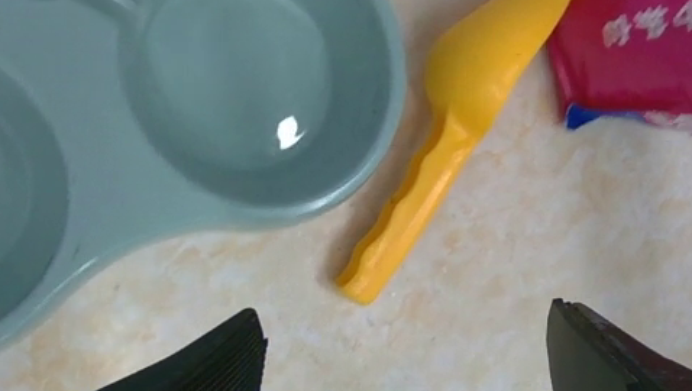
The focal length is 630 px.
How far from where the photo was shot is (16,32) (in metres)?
0.24

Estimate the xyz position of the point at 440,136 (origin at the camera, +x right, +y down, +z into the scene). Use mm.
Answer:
(52, -32, 341)

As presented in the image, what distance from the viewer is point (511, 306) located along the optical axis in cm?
41.2

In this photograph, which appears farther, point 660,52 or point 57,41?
point 660,52

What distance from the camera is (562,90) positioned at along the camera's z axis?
0.41 meters

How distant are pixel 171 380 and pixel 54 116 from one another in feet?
0.60

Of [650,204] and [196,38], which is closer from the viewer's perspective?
[196,38]

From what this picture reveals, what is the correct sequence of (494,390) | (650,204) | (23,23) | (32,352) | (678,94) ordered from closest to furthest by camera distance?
1. (23,23)
2. (32,352)
3. (678,94)
4. (494,390)
5. (650,204)

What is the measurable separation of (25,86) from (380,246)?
0.588 ft

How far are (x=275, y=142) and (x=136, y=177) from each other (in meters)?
0.09

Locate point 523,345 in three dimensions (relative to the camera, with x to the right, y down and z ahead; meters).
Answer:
(0.124, 0.104, 0.419)

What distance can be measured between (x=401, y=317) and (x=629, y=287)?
0.20m

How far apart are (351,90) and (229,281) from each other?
118 mm

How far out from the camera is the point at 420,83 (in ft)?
1.22

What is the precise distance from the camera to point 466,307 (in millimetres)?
397

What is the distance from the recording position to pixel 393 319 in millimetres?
376

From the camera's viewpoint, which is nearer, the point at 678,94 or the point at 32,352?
the point at 32,352

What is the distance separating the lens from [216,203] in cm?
27.6

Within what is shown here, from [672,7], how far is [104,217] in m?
0.29

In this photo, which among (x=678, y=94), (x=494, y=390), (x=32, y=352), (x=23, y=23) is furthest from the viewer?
(x=494, y=390)

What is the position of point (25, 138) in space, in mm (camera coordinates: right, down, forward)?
(-132, -23, 276)

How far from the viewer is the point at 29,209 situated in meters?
0.28

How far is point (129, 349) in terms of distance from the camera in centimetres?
31.7
